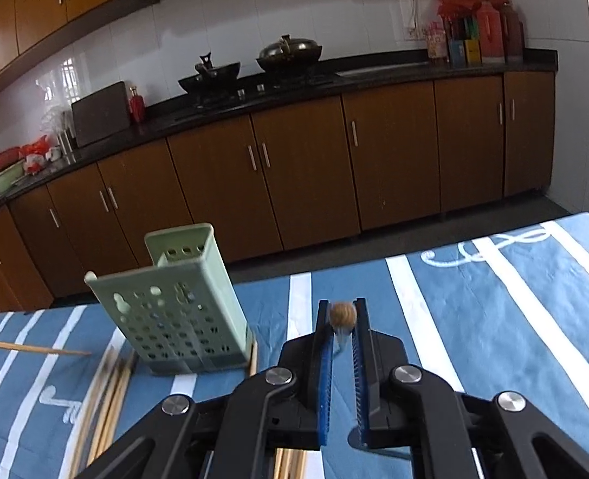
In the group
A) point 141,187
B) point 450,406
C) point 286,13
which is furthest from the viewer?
point 286,13

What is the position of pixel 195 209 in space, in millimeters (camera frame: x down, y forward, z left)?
(-134, 1484, 454)

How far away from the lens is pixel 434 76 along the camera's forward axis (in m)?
1.227

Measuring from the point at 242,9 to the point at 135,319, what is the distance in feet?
5.970

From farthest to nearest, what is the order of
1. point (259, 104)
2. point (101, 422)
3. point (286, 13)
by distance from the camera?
point (286, 13) > point (259, 104) > point (101, 422)

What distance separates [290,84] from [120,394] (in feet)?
4.649

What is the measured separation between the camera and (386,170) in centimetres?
144.2

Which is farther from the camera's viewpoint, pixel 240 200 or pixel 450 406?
pixel 240 200

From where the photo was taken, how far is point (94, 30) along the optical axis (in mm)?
1478

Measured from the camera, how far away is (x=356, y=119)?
1.321m

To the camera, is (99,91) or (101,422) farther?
(99,91)

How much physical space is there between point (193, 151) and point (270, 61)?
1.773 ft

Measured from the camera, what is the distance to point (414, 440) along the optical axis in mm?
64

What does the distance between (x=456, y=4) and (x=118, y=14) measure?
1925mm

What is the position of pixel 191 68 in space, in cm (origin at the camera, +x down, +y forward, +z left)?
(-95.7, 167.2, 62.2)

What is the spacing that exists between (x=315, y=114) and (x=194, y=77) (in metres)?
0.588

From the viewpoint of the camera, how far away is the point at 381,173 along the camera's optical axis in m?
1.447

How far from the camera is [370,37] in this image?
5.321 feet

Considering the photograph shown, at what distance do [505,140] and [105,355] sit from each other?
1.754 meters

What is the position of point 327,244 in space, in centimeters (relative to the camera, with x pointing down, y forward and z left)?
(2.5, 168.9, -16.4)

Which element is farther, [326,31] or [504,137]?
[326,31]

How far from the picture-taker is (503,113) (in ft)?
4.250

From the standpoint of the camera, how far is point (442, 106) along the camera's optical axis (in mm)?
1293
